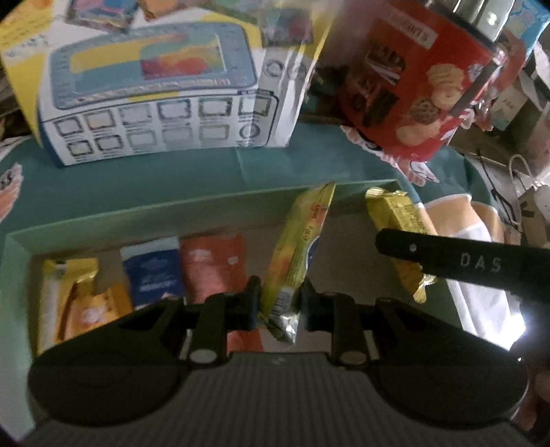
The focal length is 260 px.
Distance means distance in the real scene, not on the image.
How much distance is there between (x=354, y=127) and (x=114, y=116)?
1.017 ft

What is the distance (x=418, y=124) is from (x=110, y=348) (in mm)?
356

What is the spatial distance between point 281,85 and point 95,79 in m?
0.176

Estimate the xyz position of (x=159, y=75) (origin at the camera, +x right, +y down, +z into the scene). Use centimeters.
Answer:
(-10.3, -12.7, 18.0)

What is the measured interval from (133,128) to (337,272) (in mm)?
252

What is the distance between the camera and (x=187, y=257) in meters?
0.201

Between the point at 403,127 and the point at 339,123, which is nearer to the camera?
the point at 403,127

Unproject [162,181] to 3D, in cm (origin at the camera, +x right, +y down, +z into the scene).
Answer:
(-12.3, -4.2, 25.1)

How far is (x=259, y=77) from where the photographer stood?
0.690 feet

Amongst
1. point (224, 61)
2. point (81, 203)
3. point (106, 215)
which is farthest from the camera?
point (81, 203)

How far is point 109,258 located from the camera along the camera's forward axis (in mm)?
190

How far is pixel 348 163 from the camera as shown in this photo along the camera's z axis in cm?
31.4

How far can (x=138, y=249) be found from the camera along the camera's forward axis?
19.5 cm

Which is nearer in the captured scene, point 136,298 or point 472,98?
point 136,298

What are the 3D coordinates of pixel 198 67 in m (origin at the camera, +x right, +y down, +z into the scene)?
(-0.068, -0.133, 0.185)

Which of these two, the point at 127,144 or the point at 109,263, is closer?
the point at 109,263

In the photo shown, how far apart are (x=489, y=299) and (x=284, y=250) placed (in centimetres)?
33.3

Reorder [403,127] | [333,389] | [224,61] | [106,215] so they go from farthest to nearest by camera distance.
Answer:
[403,127] > [224,61] > [106,215] > [333,389]

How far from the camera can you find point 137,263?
7.35 inches

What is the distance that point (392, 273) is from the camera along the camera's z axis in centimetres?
24.4

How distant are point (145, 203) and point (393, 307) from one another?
237 millimetres

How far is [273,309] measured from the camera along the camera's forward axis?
12.2cm

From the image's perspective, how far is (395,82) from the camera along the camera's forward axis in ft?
0.833
